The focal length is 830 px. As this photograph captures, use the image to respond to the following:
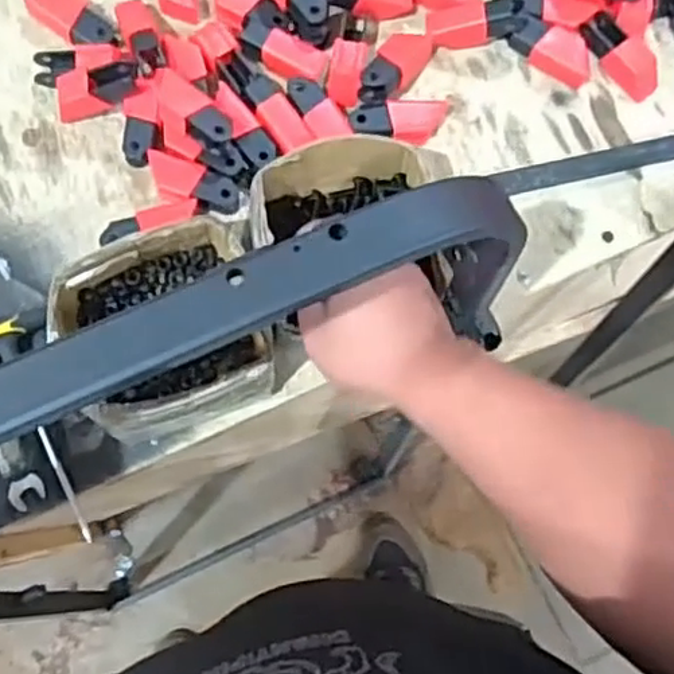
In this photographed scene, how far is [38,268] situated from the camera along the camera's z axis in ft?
2.278

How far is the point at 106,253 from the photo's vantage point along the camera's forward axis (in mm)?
624

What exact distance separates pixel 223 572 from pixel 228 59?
93.5 centimetres

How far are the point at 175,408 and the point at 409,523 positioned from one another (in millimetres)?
860

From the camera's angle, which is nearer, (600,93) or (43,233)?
(43,233)

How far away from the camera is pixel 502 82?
2.539 ft

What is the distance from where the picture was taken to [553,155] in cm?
75.6

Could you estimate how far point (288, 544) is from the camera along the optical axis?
1.418 metres

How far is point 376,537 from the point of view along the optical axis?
4.587 feet

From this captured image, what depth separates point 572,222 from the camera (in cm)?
74.0

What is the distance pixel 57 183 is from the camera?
71.4cm

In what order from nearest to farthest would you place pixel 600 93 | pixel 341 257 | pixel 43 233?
pixel 341 257 → pixel 43 233 → pixel 600 93

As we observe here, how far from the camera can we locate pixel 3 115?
72.3 cm

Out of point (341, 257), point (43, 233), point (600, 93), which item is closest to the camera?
point (341, 257)

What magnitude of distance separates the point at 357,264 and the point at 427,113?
1.380ft

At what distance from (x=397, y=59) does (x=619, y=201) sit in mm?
240

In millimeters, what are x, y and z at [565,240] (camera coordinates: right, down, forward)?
(202, -87, 737)

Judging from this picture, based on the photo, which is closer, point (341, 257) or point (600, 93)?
point (341, 257)

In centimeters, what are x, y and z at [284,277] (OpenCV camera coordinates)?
(-2.4, -2.7, 37.3)

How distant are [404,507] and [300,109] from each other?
2.764ft

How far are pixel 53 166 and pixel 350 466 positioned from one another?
2.767 feet

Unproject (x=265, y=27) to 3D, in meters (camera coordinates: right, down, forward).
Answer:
(-0.065, -0.283, 0.736)

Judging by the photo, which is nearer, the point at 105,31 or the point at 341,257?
the point at 341,257
